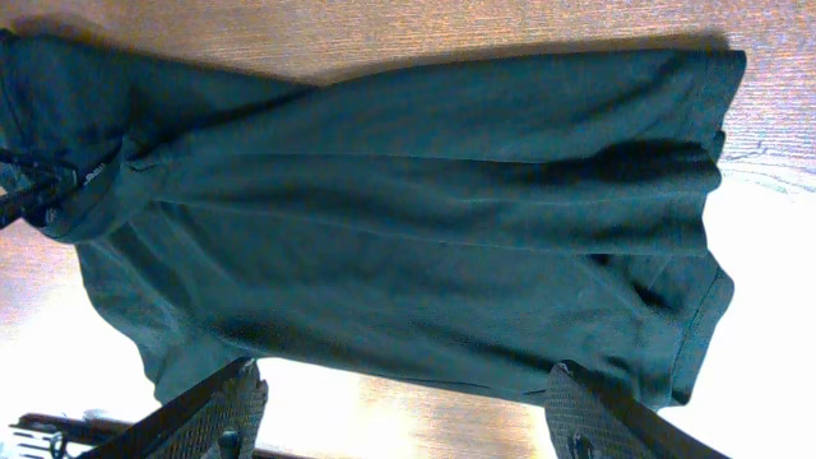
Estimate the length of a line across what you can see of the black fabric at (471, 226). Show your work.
Actual size ≈ 48.1 cm
Edges: (56, 217), (702, 232)
Apparent size = sqrt((702 - 56)^2 + (232 - 217)^2) = 646 px
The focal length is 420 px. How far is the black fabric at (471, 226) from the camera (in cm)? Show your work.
Depth = focal length * actual size / apparent size = 420 * 48.1 / 646 = 31.3 cm
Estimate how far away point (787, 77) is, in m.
0.246
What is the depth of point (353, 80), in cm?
30.2
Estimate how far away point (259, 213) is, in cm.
35.3
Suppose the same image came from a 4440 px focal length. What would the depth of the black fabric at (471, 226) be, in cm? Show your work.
Depth = focal length * actual size / apparent size = 4440 * 48.1 / 646 = 330.6 cm
